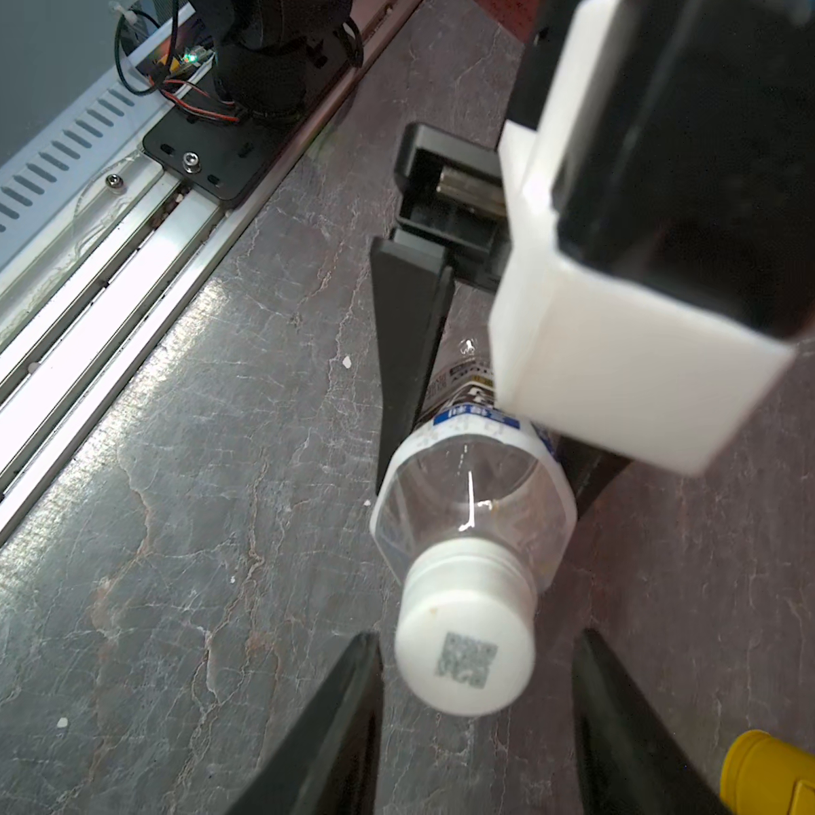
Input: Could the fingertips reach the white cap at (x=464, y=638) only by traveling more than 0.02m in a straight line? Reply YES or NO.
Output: NO
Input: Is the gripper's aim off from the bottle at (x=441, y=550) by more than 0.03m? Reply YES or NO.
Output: NO
